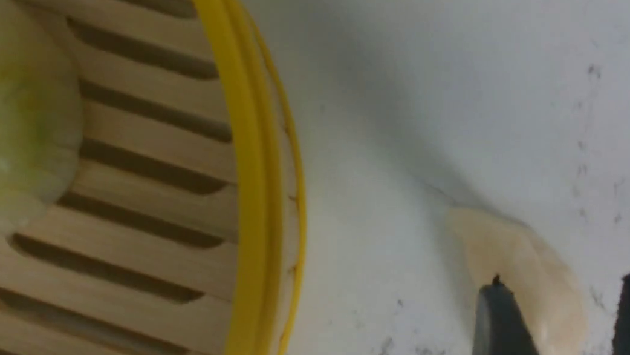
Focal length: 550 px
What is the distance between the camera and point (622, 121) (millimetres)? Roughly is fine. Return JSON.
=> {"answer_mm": 168}
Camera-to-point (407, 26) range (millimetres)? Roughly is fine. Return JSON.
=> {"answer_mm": 175}
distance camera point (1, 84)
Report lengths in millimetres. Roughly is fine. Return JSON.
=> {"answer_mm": 130}
